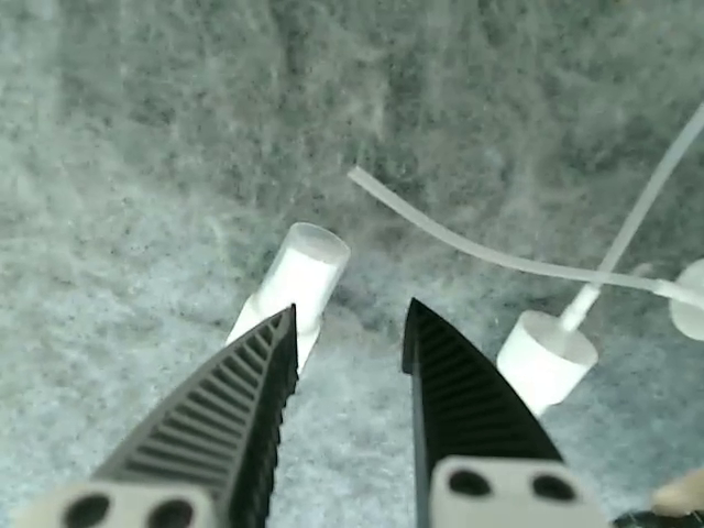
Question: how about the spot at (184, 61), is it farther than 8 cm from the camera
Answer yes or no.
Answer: Yes

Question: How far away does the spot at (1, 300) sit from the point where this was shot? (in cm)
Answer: About 14.3 cm

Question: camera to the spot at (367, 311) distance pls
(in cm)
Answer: About 14.8 cm

